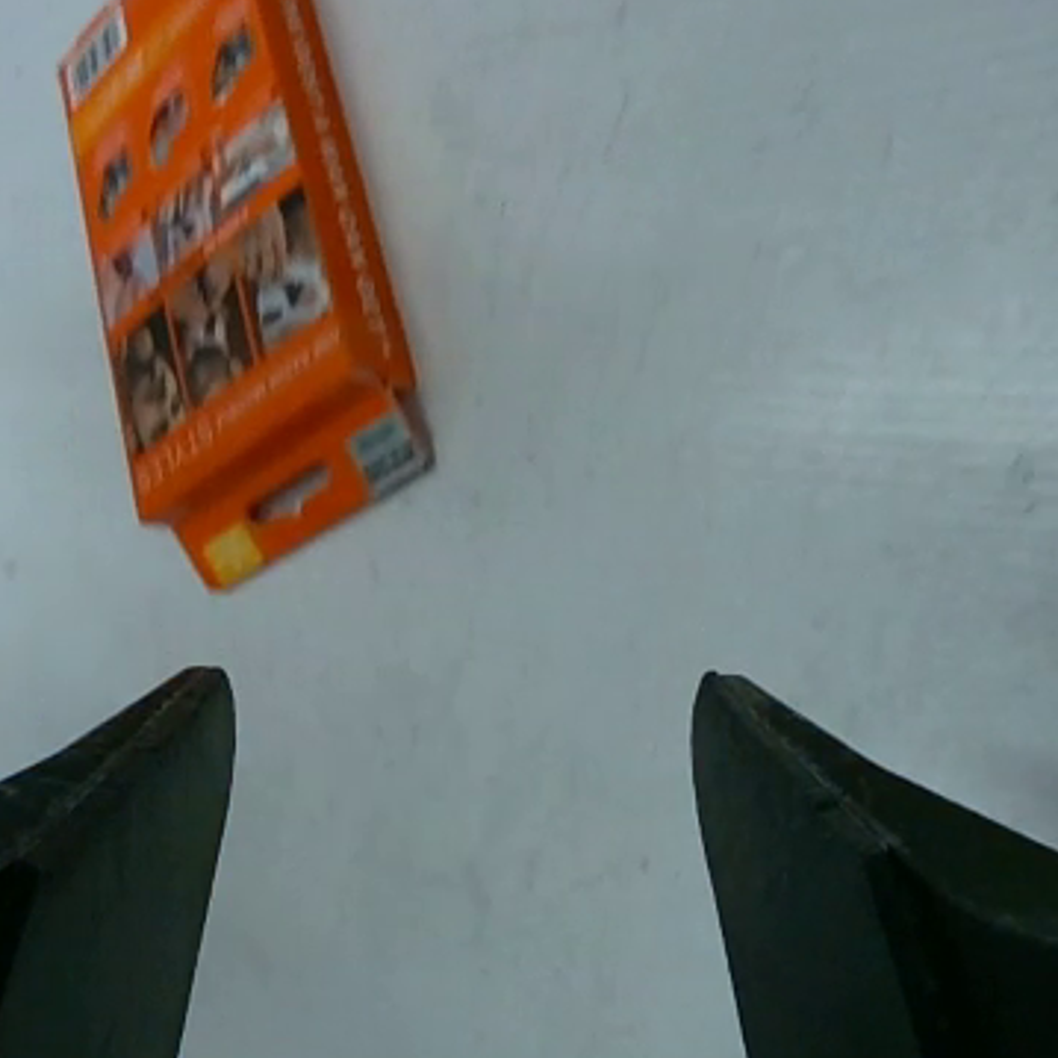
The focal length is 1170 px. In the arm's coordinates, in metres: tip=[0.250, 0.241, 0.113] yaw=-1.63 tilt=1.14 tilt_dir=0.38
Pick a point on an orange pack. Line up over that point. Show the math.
Orange pack: at (263, 366)
Where the gripper would land: (824, 665)
Gap right in the picture ≈ -0.143 m
Gap up in the picture ≈ 0.079 m
Picture right, in the arm's axes = (cos(yaw), sin(yaw)) = (cos(-1.63), sin(-1.63)) = (-0.059, -0.998)
Picture up, in the arm's axes = (-sin(yaw), cos(yaw)) = (0.998, -0.059)
Move = gap right · picture right + gap up · picture up = -0.143 · (-0.059, -0.998) + 0.079 · (0.998, -0.059) = (0.087, 0.138) m
New position = tip + move = (0.250, 0.241) + (0.087, 0.138) = (0.337, 0.379) m
Length of the move = √(0.087² + 0.138²) = 0.163 m
Lined up already (within 0.02 m)? 0.163 ≥ 0.02, so no
